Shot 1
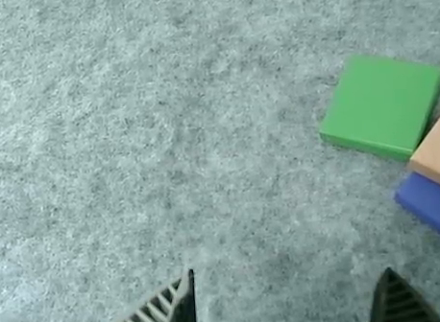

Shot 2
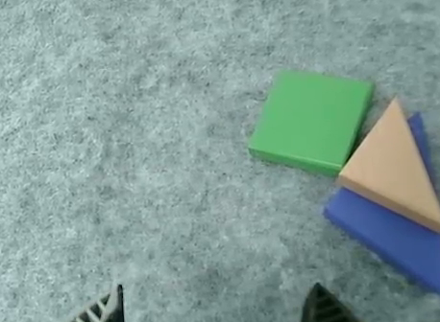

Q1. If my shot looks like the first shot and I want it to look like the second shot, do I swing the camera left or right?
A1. right

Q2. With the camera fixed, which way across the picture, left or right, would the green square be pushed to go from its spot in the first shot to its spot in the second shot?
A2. left

